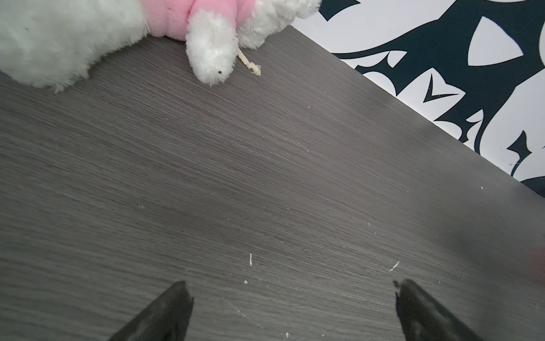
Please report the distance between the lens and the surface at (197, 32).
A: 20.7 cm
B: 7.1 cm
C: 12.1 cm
A

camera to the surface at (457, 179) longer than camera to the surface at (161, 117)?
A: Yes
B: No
A

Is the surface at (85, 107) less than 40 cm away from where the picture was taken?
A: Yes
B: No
A

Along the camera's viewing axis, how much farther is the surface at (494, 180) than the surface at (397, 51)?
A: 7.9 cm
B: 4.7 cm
A

